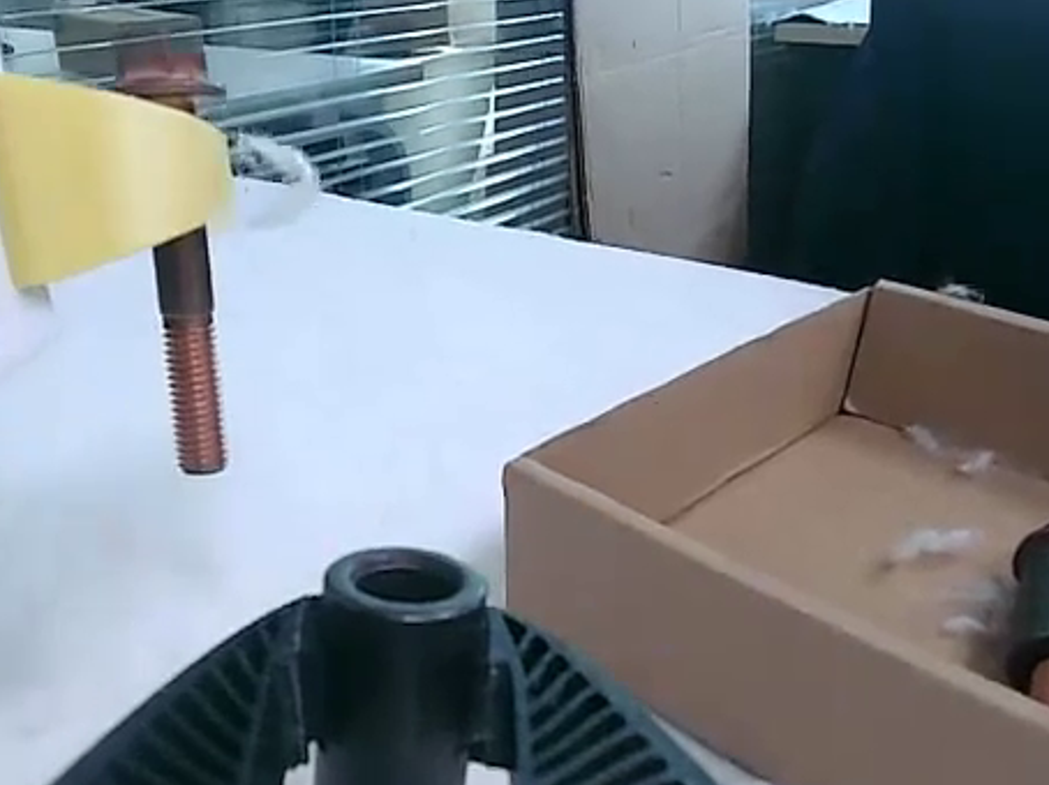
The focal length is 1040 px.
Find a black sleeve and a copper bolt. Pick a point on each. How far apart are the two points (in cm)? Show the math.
Black sleeve: at (389, 716), depth ≈ 11.8 cm
Copper bolt: at (192, 368), depth ≈ 18.8 cm
Gap across the image ≈ 6.2 cm
Depth gap = 18.8 − 11.8 = 7.0 cm
Total distance = √(gap across the image² + depth gap²) = √(6.2² + 7.0²) = 9.4 cm
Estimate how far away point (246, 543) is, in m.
0.277
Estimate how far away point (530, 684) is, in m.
0.114
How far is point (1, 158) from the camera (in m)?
0.111
